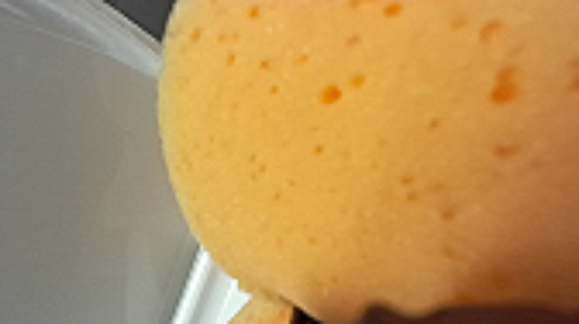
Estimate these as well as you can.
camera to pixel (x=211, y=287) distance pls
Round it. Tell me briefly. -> Seen from the camera, pixel (x=211, y=287) lies at a depth of 9 inches.
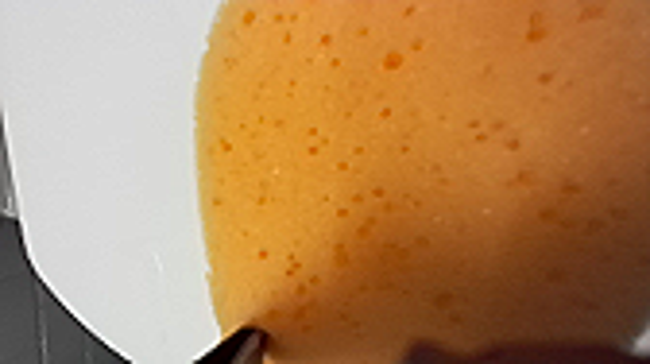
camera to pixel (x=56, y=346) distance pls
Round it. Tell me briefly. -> Seen from the camera, pixel (x=56, y=346) lies at a depth of 25 inches.
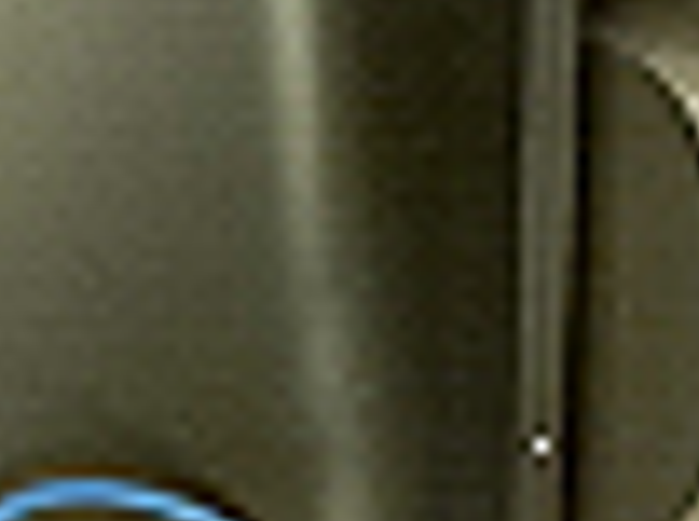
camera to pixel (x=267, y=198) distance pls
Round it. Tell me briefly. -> Seen from the camera, pixel (x=267, y=198) lies at a depth of 10 inches.
